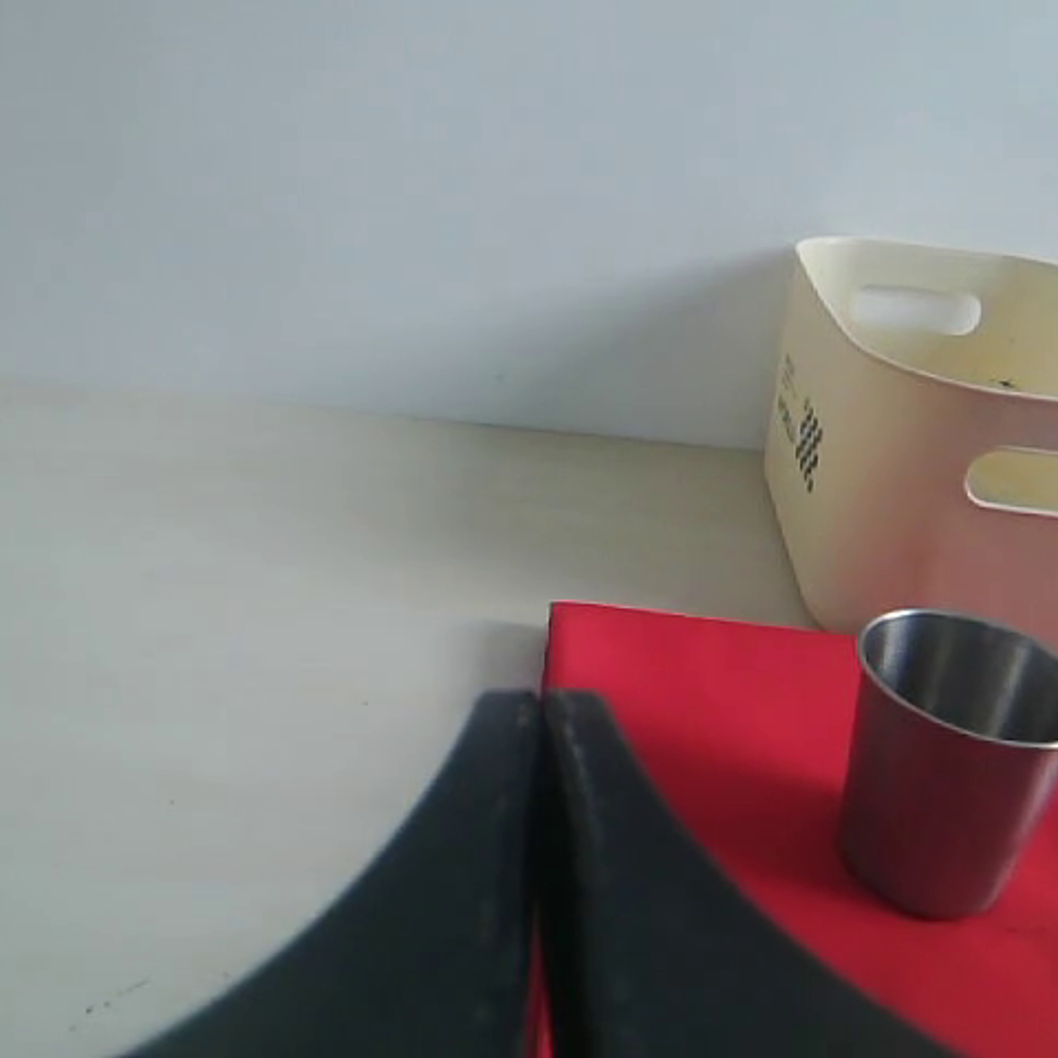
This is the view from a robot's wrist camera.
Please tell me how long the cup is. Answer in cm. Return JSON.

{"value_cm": 10.0}

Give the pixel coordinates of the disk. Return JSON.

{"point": null}

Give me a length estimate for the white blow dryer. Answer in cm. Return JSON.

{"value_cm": null}

